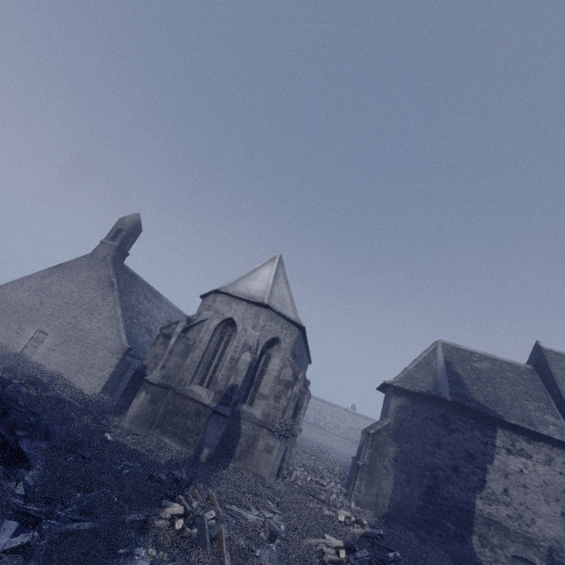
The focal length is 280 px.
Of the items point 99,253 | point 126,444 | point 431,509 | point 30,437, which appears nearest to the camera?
point 30,437

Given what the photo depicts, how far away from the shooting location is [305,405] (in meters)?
23.6

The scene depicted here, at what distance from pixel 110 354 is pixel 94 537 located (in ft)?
48.7

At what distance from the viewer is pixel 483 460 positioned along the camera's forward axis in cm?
1462

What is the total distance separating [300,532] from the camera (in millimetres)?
8188

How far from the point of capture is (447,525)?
44.9 feet

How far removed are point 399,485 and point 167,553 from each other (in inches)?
573

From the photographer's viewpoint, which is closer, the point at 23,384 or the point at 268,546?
the point at 268,546

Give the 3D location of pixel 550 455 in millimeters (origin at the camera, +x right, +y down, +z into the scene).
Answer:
(13626, 8777, 14367)

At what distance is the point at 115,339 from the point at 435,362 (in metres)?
21.0

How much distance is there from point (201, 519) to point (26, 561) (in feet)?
10.9

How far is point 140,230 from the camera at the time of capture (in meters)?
24.0

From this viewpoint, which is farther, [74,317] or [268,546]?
[74,317]

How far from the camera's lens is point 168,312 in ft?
95.7

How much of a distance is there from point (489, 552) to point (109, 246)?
95.8 ft

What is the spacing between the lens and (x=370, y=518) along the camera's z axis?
13.4 metres

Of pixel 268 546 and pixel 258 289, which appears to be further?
pixel 258 289

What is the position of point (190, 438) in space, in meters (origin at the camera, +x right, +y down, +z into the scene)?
(-4.01, 6.78, 12.29)

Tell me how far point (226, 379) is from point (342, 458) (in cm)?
4075

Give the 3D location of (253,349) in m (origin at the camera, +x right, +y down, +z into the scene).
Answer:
(-1.33, 3.09, 13.09)

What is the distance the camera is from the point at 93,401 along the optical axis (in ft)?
44.2

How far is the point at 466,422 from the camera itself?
50.7 feet

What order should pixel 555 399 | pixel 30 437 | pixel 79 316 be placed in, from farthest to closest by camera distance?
pixel 79 316
pixel 555 399
pixel 30 437
